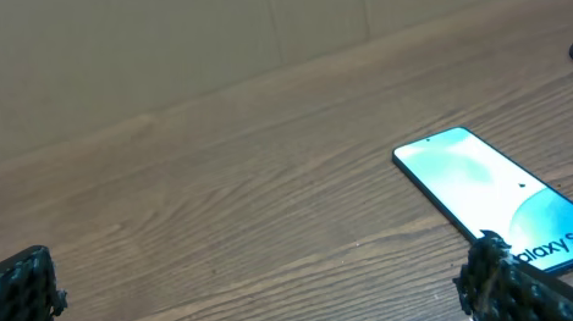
Prompt: Estimate the distance from the fingertips to the phone at x=483, y=189. I need it in mm. Answer in a sentence.
Response: It's 277 millimeters.

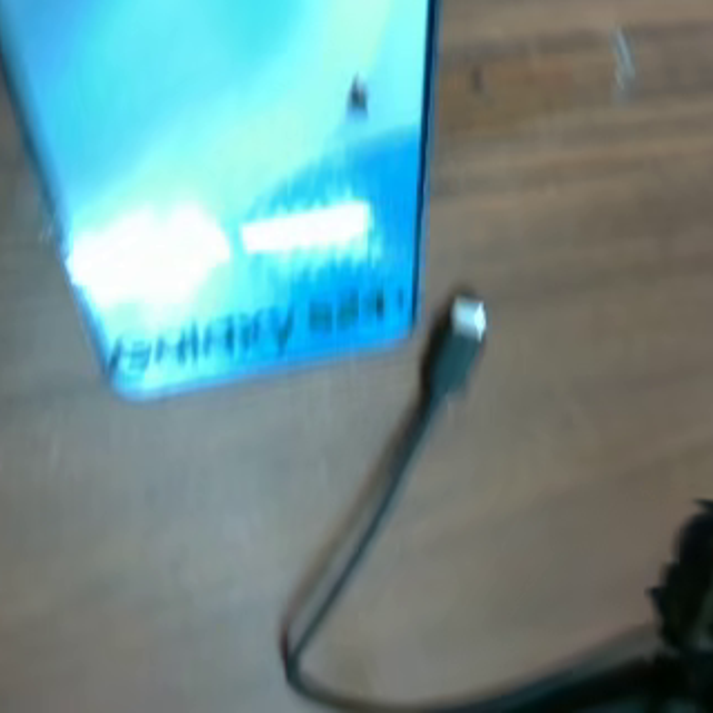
Prompt: Estimate the distance from the fingertips to the phone at x=215, y=34. I need it in mm. Answer in a sentence.
Response: It's 84 millimeters.

